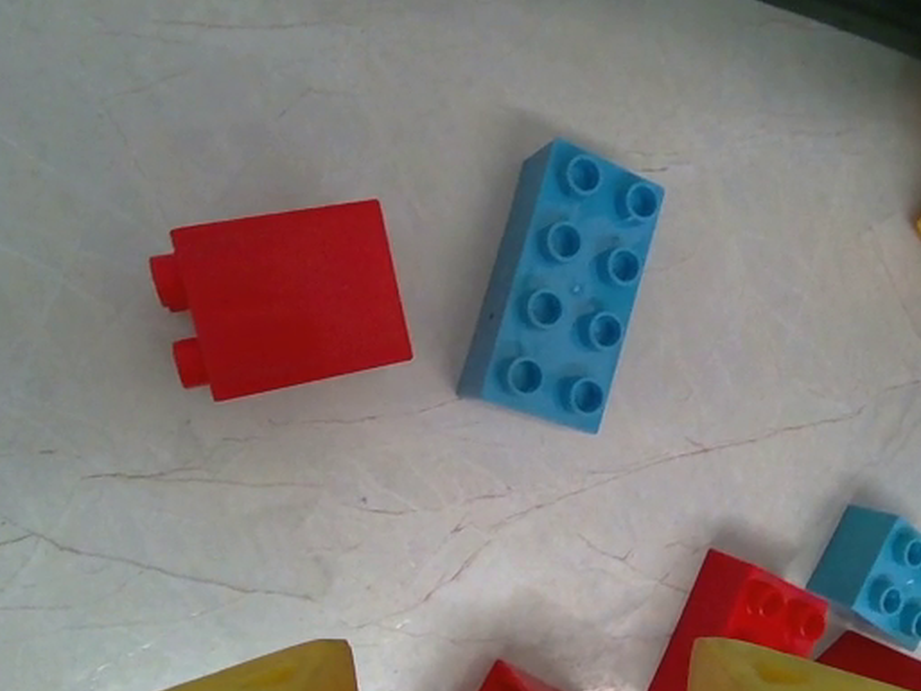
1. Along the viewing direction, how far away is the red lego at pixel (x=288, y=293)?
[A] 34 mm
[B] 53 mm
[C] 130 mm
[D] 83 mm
[C]
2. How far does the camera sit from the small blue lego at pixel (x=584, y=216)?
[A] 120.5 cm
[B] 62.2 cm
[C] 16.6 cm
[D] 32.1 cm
[C]
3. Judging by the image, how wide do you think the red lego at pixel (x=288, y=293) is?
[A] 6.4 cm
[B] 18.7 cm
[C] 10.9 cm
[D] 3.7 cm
[D]
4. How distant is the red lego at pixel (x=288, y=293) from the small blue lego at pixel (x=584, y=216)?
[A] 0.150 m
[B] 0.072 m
[B]
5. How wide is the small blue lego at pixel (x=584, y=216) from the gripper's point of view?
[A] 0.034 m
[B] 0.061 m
[A]
